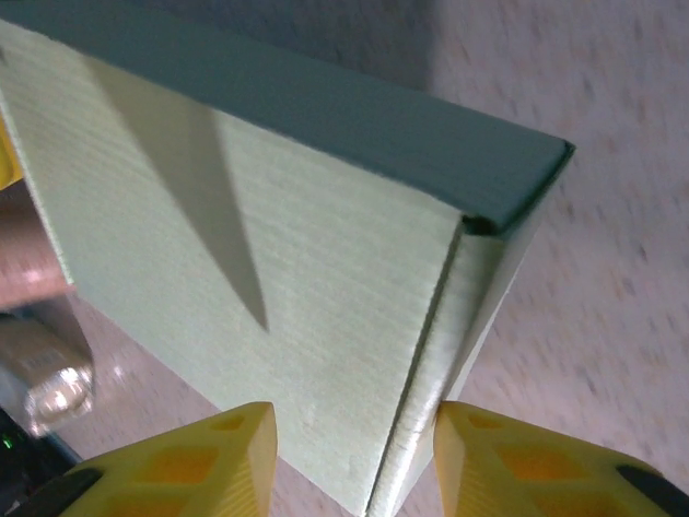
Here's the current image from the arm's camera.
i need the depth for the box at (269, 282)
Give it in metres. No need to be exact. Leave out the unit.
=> 0.09
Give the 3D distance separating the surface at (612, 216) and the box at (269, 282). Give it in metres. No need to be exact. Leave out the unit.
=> 0.10
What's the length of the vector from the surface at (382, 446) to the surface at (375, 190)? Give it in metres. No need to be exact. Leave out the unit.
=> 0.06
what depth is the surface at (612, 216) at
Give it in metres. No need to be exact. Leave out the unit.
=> 0.12
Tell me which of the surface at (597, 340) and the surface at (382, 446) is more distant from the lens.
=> surface at (597, 340)
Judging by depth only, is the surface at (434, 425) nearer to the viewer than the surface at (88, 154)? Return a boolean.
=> True
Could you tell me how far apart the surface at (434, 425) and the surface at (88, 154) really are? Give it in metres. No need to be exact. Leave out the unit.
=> 0.11
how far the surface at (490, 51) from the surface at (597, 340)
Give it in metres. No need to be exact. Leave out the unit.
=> 0.10
